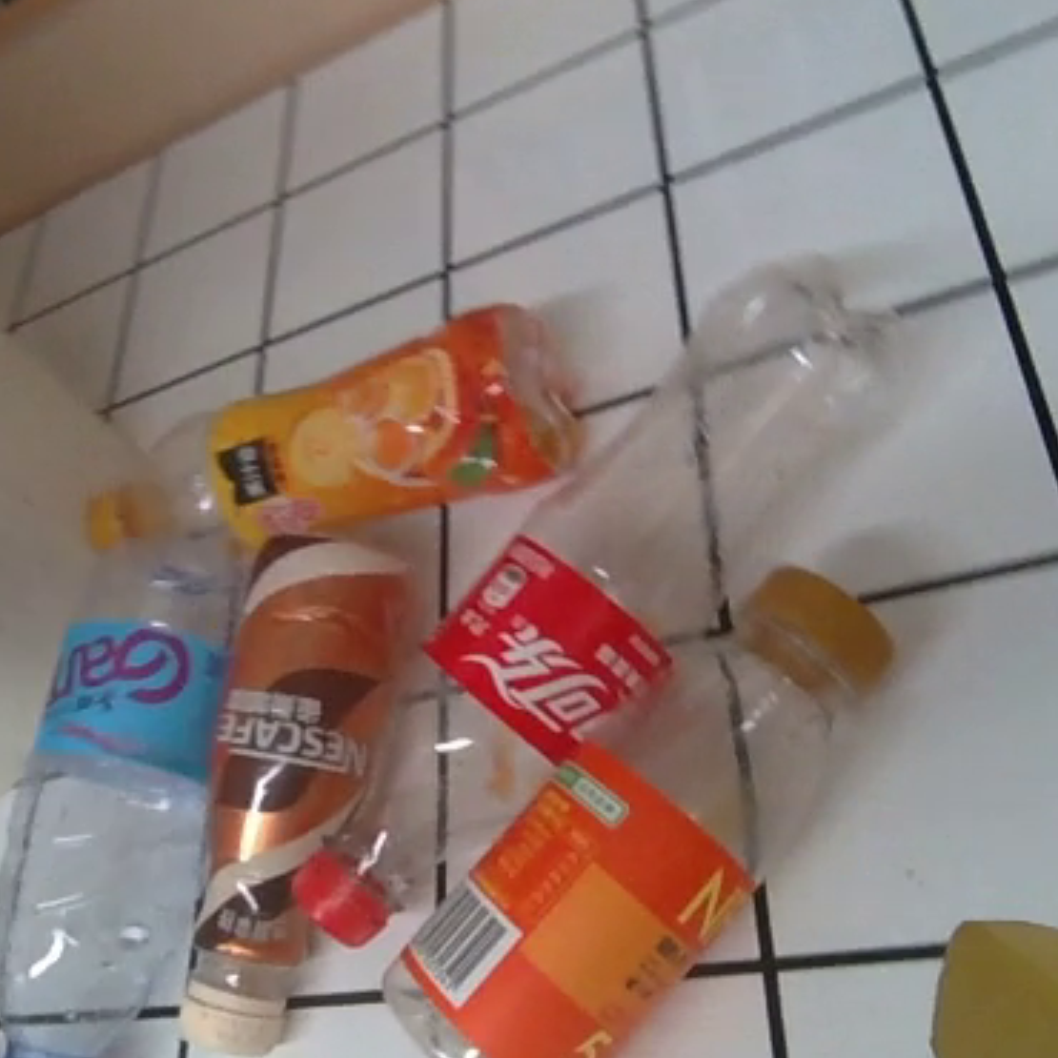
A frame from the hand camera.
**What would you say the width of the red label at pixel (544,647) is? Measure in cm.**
About 5.3 cm across.

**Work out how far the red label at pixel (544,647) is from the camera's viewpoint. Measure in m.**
It's about 0.312 m away.

